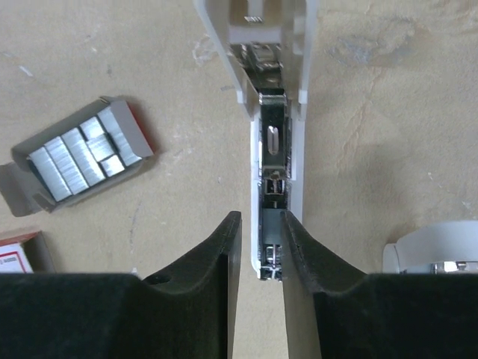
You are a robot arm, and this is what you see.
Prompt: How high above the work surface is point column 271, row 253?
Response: ~0.029 m

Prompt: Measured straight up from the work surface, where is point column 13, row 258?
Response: ~0.016 m

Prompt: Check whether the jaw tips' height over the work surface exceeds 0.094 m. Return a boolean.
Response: false

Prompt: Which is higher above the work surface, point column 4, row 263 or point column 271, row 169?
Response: point column 271, row 169

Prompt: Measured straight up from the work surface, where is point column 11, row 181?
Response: ~0.018 m

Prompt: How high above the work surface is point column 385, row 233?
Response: ~0.000 m

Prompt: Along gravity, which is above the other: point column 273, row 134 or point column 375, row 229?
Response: point column 273, row 134

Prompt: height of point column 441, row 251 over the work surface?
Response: ~0.063 m

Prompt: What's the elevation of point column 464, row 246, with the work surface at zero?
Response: ~0.066 m

